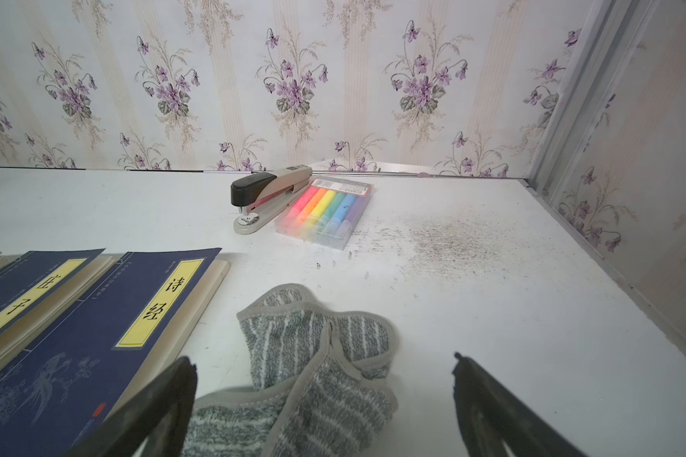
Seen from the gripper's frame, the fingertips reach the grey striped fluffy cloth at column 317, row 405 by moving 0.1 inches right, 3.5 inches down and 1.6 inches forward.
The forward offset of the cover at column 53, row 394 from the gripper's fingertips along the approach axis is 2.2 inches.
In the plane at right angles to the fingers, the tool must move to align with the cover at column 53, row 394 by 7.8 inches left and 4.2 inches down.
